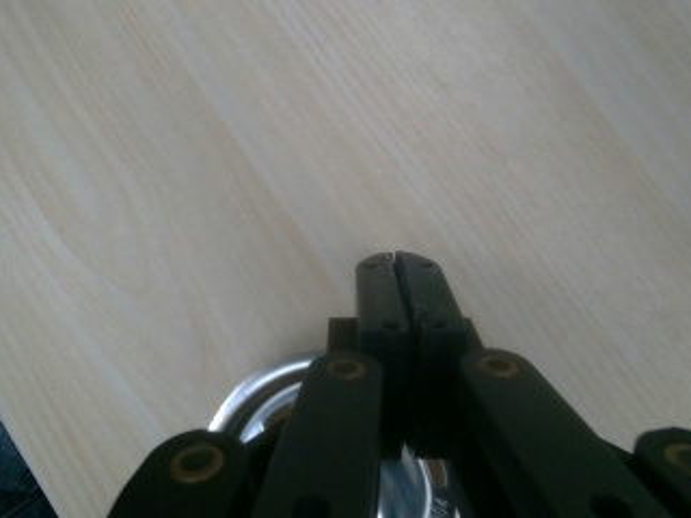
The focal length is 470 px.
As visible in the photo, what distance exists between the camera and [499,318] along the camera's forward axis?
12.4 centimetres

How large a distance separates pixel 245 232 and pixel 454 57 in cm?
7.4

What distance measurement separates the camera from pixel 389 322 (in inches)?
3.06

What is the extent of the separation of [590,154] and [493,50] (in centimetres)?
3.7

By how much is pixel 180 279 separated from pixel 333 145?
59mm

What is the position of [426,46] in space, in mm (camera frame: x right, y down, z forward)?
(22, -57, 125)

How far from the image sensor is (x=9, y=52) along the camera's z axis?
144mm

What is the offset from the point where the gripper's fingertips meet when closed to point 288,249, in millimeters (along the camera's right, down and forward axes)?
(-26, -9, 21)

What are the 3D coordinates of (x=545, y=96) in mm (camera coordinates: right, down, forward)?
(52, -42, 121)

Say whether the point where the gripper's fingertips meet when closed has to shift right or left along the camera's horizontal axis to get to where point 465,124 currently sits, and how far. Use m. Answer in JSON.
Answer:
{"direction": "right", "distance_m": 0.022}

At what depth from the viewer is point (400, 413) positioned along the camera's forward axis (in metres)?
0.077

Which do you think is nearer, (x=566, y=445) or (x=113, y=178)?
(x=566, y=445)

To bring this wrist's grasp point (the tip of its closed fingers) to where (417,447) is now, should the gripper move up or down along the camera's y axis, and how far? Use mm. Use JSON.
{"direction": "down", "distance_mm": 25}

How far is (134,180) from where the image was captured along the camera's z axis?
0.139m

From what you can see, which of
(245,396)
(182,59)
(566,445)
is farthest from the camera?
(182,59)

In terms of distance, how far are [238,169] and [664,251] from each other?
0.115 meters

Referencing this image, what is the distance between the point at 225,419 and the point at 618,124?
121 mm

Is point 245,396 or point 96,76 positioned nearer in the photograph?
point 245,396

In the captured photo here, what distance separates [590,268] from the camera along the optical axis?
120 millimetres

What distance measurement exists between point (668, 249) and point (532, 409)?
3.31 inches

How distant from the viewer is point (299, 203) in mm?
132

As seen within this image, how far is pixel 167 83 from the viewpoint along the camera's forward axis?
0.137 meters

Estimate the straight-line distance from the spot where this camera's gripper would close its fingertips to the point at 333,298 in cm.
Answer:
2.4

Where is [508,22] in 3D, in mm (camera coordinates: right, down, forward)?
(43, -62, 121)

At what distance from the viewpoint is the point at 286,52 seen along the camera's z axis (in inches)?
5.16

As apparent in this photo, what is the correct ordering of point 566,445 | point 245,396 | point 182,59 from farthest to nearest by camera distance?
point 182,59
point 245,396
point 566,445
